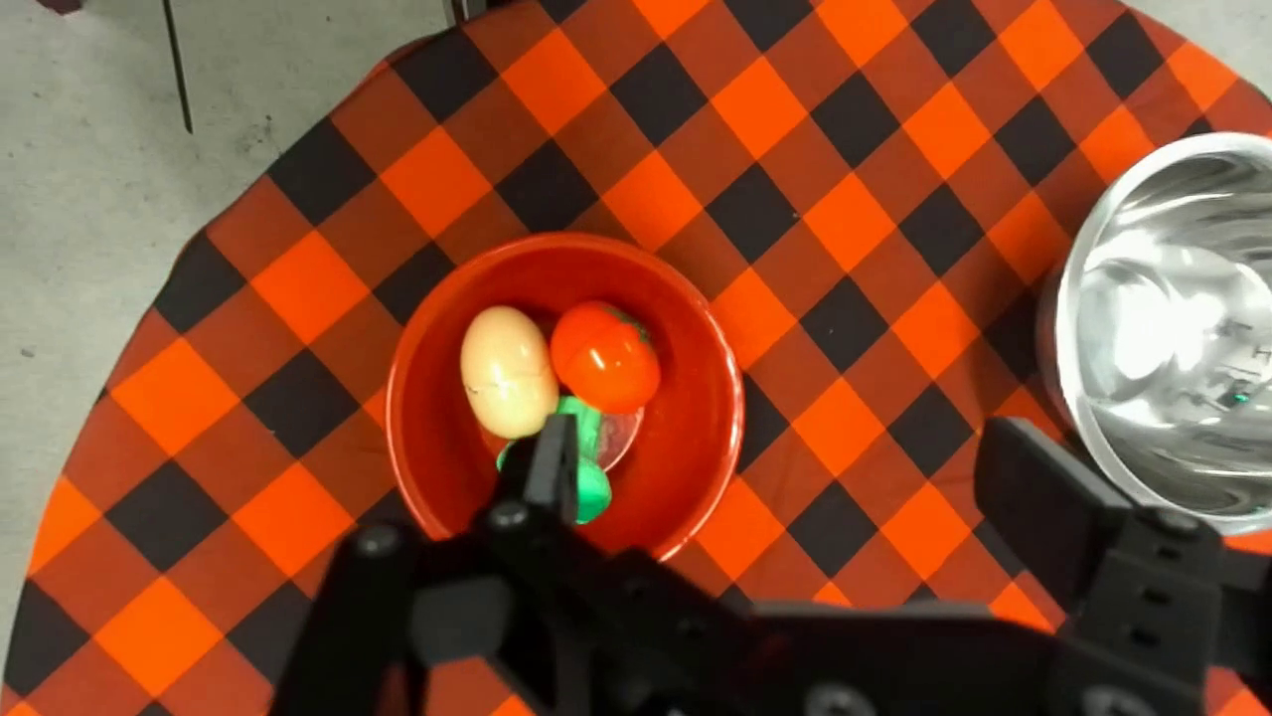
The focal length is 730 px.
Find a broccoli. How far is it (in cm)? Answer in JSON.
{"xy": [594, 491], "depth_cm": 34.4}
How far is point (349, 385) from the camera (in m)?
0.37
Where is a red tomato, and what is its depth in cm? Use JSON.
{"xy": [606, 356], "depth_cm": 33.5}
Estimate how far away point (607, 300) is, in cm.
37.1
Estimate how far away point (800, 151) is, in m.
0.41
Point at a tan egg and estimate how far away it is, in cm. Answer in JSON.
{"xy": [508, 374], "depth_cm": 33.9}
